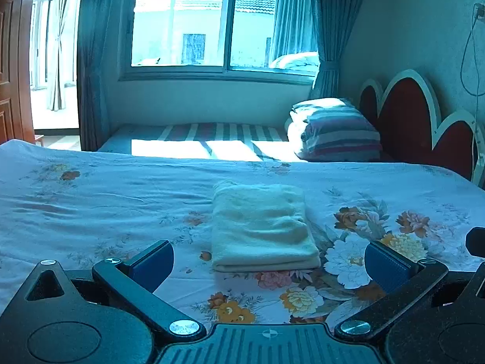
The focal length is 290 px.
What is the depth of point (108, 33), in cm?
182.4
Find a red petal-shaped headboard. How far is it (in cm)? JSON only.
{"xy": [423, 122], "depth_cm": 149.1}
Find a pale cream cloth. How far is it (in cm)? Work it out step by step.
Location: (261, 225)
Endpoints: (210, 226), (309, 226)
Apparent span = 309 − 210 = 99 px
True span ≈ 18.4 cm
Depth = focal length × true span / apparent span = 290 × 18.4 / 99 = 53.9 cm
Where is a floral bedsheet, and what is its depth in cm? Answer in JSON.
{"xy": [75, 208], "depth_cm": 54.7}
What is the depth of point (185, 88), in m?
2.142
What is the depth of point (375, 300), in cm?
42.4
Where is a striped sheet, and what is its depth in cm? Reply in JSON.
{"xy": [208, 138], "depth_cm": 198.7}
